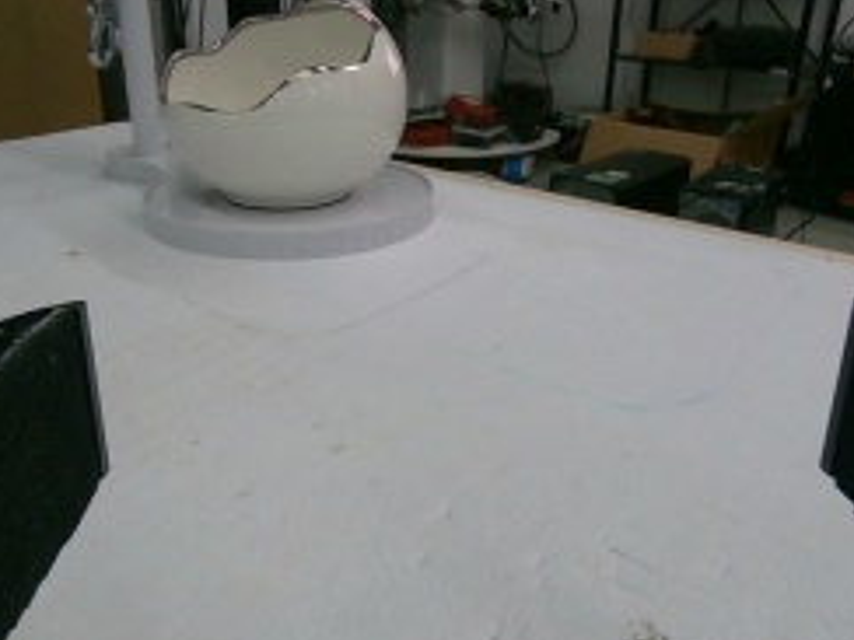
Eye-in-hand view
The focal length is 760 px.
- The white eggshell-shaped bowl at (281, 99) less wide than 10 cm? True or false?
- False
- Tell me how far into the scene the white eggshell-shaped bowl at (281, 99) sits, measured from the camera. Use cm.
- 35.8 cm, roughly.
